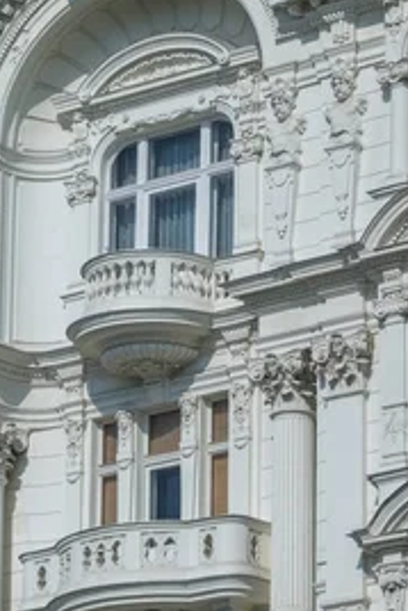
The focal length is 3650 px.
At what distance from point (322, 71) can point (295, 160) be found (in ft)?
4.34

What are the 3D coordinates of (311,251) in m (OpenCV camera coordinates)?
(1.50, -0.75, 51.05)

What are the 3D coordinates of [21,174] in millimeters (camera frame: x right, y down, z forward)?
(-2757, -1982, 55181)

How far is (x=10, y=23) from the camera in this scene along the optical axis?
55.3 meters

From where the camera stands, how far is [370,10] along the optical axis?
170 feet

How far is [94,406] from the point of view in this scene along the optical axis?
175 feet

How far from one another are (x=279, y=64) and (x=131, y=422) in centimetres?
558

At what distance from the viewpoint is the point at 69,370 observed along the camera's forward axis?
53558mm

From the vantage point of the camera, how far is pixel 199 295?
52173mm

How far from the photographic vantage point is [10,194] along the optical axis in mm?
54923

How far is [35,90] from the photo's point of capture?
55610mm

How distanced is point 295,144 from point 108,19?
4.74m

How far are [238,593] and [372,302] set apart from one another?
4399 millimetres

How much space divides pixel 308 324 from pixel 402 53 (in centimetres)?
399

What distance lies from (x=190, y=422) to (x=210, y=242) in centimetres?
280

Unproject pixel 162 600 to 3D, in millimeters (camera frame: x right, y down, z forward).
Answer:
(-565, 4068, 50256)

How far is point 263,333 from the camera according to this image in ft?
168

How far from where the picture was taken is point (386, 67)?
50925mm
